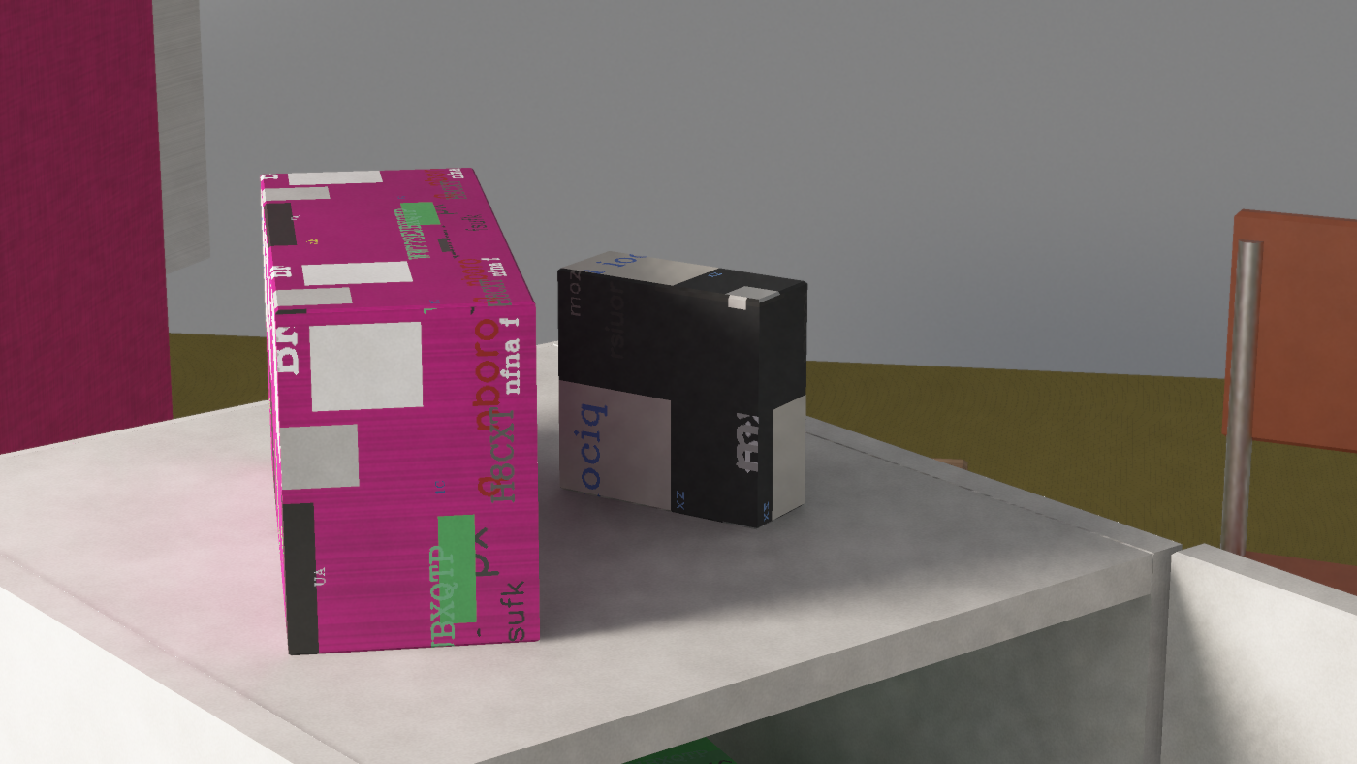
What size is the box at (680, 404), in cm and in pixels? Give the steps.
Physical span: about 7.6 cm
Endpoints: (679, 513), (682, 263)
Span in the image = sqrt((682 - 679)^2 + (513 - 263)^2) = 250 px
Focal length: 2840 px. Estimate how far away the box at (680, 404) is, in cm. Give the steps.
Depth = focal length * physical span / span in the image = 2840 * 7.6 / 250 = 86.3 cm
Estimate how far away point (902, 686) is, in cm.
92.7
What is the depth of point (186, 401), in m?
5.36
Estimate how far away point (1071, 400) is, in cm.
538.0
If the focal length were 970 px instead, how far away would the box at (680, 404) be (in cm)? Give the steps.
Depth = focal length * physical span / span in the image = 970 * 7.6 / 250 = 29.5 cm
